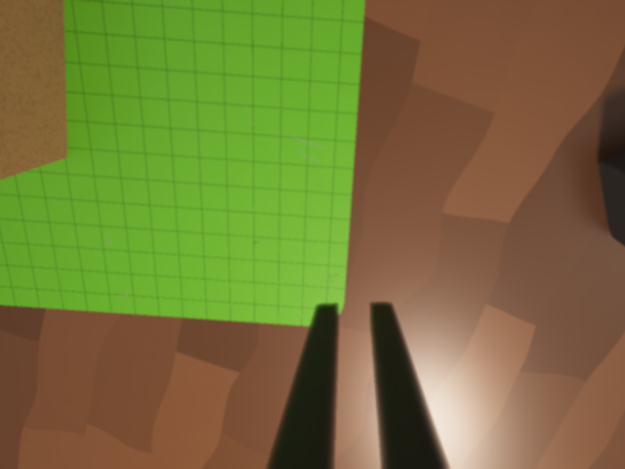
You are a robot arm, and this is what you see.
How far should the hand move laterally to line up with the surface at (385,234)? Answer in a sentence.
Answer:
That's 0.013 metres right.
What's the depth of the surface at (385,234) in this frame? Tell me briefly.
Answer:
Depth: 0.181 metres.
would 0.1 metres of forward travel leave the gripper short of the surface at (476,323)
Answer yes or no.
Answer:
No.
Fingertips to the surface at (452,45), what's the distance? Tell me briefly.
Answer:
Close to 0.105 metres.
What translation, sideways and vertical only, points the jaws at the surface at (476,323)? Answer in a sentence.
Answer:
The move is 0.051 metres right and 0.054 metres down.
